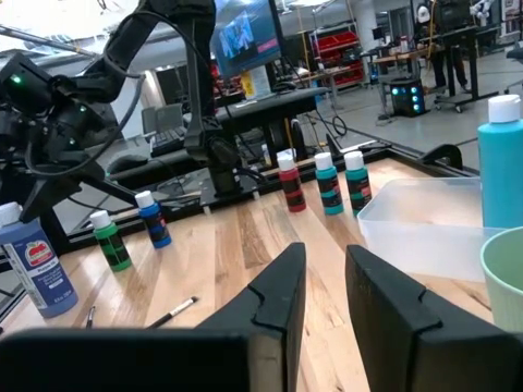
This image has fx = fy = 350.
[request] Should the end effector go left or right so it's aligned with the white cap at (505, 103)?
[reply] Right
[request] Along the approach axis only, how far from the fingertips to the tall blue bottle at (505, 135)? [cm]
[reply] 21.4cm
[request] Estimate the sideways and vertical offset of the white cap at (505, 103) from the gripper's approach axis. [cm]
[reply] Right: 17.7cm / up: 2.5cm
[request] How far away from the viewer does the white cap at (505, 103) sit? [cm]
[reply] 31.4cm
